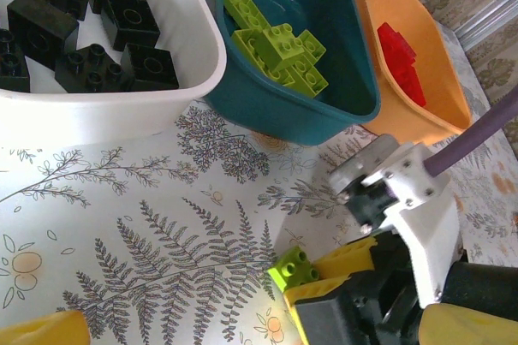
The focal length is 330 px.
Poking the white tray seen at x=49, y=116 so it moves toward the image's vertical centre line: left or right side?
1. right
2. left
2. left

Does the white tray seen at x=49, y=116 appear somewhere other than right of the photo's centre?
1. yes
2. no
1. yes

